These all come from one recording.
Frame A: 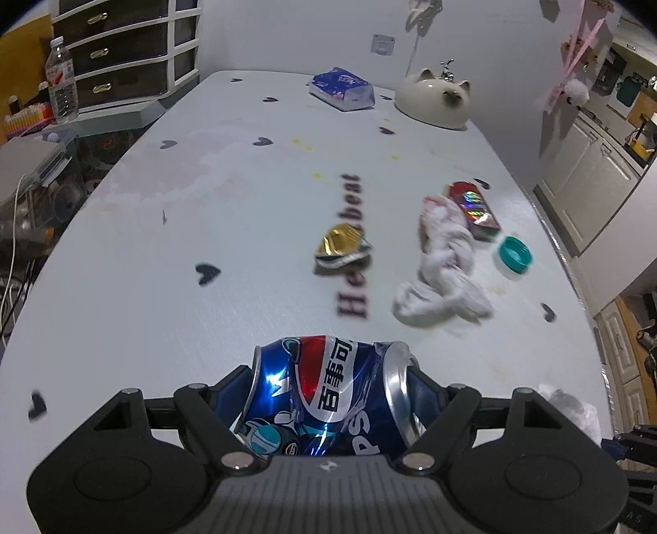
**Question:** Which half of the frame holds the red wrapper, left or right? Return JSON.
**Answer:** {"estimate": "right"}

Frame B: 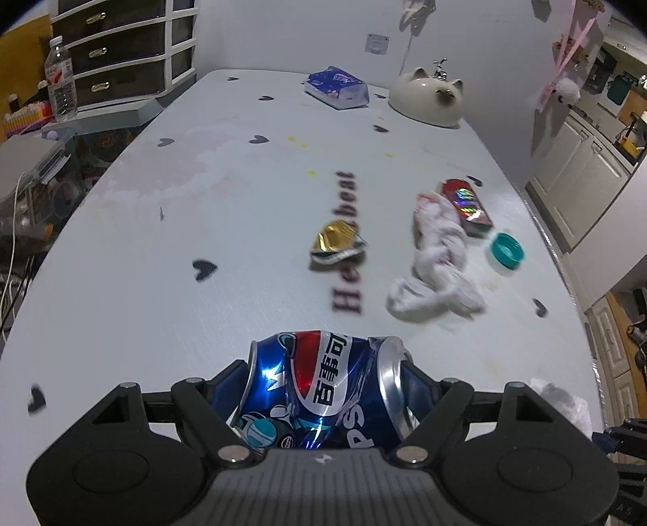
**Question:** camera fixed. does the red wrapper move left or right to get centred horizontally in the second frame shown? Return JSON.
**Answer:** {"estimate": "left"}

